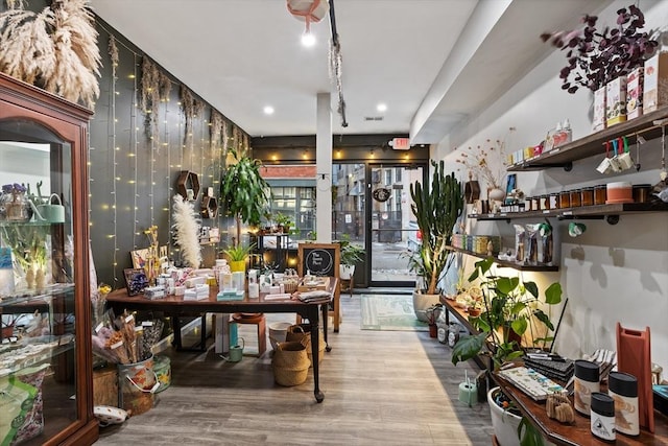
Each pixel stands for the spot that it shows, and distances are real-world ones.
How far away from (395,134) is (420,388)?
4729 millimetres

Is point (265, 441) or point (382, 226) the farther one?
point (382, 226)

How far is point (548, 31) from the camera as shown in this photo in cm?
227

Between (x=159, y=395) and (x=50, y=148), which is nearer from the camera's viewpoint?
(x=50, y=148)

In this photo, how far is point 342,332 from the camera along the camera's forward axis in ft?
13.7

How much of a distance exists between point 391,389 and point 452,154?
351 cm

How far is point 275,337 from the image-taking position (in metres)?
3.36

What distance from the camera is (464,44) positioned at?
2.81 metres

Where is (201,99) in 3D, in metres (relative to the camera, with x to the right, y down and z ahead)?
(-1.72, -1.61, 4.52)

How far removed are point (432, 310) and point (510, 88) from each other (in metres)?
2.50

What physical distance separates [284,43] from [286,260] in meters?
4.26

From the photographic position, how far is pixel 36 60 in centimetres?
189

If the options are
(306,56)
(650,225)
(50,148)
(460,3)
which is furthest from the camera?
(306,56)

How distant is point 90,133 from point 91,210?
0.60 m

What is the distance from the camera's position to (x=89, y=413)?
6.93 ft

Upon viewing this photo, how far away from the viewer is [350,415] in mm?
2410

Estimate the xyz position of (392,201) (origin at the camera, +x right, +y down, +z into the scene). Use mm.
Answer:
(1132, -421, 6656)

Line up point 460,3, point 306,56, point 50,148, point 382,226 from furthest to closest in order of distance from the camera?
point 382,226 → point 306,56 → point 460,3 → point 50,148

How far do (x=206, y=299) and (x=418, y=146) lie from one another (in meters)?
5.01

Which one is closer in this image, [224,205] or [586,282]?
[586,282]

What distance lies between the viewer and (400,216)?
6.63 m

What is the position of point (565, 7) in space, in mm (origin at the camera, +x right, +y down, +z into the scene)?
(1340, -1246, 2010)

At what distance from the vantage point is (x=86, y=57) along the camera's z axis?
220 centimetres
